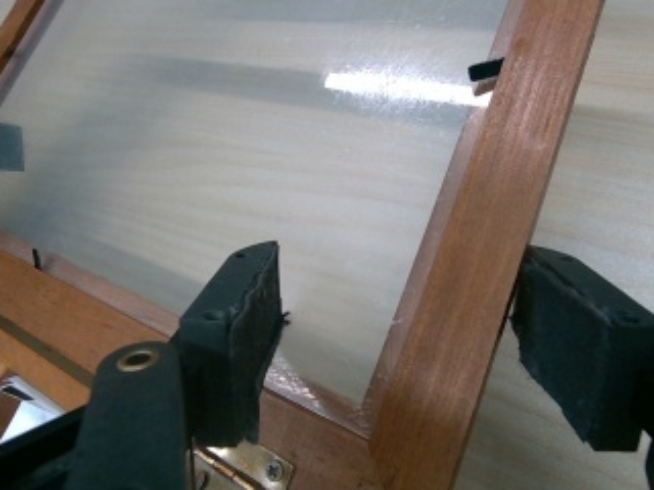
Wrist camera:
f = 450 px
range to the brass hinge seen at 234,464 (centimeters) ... 8.4
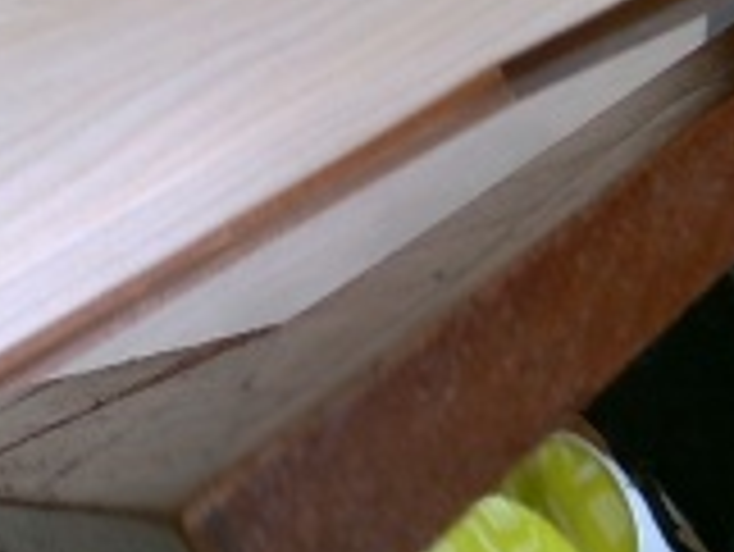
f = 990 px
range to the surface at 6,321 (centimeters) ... 29.5
